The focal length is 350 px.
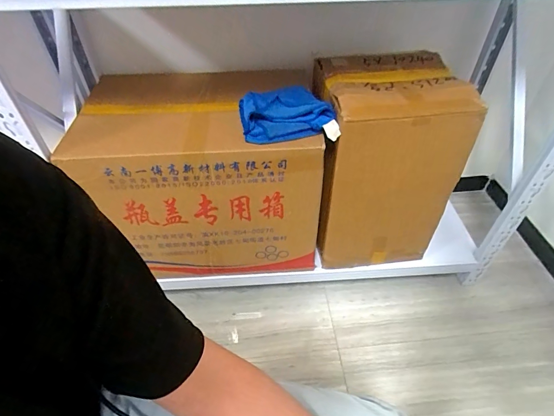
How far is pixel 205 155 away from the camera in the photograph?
751 millimetres

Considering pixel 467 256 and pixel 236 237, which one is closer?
pixel 236 237

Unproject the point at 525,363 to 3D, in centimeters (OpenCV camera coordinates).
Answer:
(72.7, 45.3, 102.7)

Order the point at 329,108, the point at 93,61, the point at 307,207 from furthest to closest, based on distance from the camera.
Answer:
the point at 93,61, the point at 307,207, the point at 329,108

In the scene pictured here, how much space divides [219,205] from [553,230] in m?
1.13

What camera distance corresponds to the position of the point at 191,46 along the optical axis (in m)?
1.01

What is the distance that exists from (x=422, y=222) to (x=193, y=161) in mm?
622

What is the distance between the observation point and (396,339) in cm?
108.1

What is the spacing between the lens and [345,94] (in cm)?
76.6

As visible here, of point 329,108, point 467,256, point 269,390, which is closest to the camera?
point 269,390

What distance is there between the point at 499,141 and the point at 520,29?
0.46 metres

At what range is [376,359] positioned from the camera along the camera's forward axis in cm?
103.4

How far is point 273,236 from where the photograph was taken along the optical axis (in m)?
0.95

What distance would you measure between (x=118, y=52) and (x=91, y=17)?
0.336 feet

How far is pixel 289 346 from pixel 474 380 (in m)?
0.53

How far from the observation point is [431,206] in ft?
3.01

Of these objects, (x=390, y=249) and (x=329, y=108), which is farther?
(x=390, y=249)

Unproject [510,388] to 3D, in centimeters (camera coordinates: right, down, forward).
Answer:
(65.2, 50.4, 98.4)

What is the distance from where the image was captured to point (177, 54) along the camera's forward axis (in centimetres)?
103.5

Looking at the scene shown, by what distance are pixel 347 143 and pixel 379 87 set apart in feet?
0.50

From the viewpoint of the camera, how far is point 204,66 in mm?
1055

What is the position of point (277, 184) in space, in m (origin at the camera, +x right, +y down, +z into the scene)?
(0.002, -0.056, 0.821)

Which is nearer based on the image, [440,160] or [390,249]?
[440,160]
